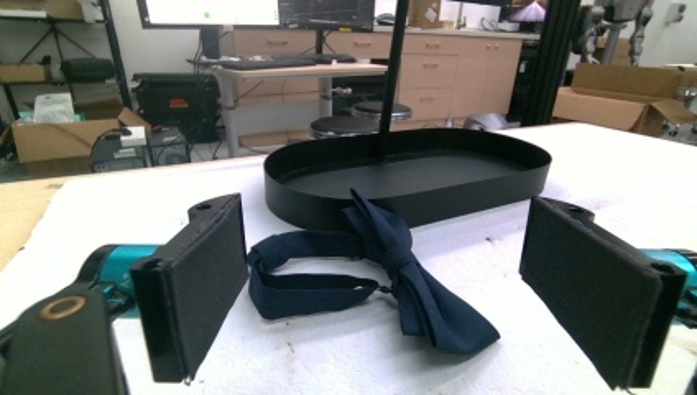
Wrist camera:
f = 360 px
**What's the depth to pixel x=612, y=252?**
2.7 inches.

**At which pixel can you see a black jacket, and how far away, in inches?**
No black jacket in view, so I can't say.

**Determine whether the black oval tray at x=461, y=193 is located at a distance greater than 5 inches from the camera. Write 1 for yes and 0 for no.**
1

